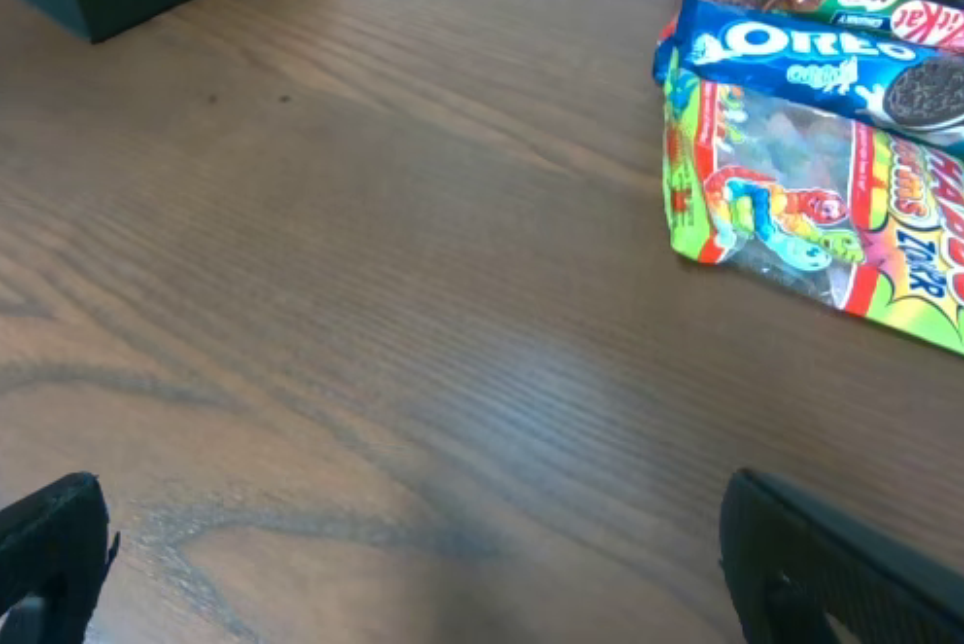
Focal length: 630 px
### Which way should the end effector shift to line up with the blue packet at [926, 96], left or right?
Right

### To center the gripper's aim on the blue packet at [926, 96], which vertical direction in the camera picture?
Up

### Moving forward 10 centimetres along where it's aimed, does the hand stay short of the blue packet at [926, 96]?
Yes

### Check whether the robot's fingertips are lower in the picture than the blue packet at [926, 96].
Yes

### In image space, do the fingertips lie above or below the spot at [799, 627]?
Above

